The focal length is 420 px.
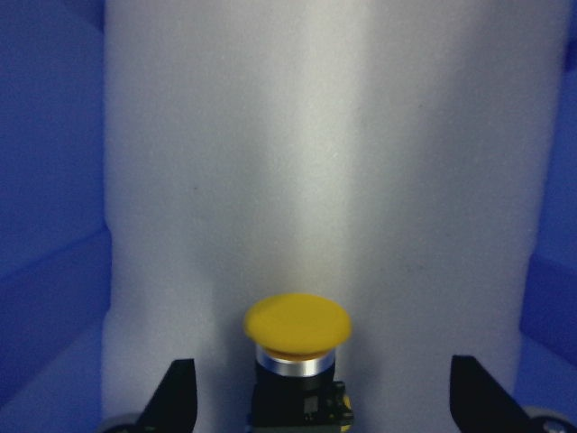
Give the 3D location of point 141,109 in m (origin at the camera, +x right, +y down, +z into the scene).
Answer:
(-0.057, -0.041, 0.160)

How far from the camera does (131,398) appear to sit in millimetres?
175

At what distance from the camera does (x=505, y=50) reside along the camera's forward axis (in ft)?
0.538

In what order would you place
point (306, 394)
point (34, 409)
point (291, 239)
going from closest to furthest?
point (34, 409), point (306, 394), point (291, 239)

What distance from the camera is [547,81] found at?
0.166 m

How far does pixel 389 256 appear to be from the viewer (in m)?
0.173

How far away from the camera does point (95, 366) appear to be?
0.542 ft

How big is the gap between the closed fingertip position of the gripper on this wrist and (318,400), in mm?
13

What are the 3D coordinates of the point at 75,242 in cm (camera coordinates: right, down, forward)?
(-7.2, 0.9, 14.1)

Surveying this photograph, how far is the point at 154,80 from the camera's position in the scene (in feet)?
0.521

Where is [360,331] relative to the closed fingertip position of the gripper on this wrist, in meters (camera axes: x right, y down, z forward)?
(0.018, -0.009, 0.017)

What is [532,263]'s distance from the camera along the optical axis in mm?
173

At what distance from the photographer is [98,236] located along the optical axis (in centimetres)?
15.5

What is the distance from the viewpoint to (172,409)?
0.388 feet

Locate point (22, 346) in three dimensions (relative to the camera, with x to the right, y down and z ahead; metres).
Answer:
(-0.071, 0.035, 0.112)

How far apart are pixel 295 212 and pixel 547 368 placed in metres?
0.116

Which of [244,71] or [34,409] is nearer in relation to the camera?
[34,409]

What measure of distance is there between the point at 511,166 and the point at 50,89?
167 mm

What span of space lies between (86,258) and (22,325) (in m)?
0.038

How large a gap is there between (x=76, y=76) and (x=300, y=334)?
0.115m

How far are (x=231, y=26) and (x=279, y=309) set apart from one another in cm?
11.0

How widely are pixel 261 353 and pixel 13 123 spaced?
4.13 inches

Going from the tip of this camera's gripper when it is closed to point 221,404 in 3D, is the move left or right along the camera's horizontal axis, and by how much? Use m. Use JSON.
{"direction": "left", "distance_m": 0.041}

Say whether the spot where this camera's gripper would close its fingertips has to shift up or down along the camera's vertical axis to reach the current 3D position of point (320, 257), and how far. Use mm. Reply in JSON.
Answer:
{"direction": "up", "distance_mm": 41}

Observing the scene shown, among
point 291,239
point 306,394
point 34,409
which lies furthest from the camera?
point 291,239

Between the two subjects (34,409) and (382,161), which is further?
(382,161)
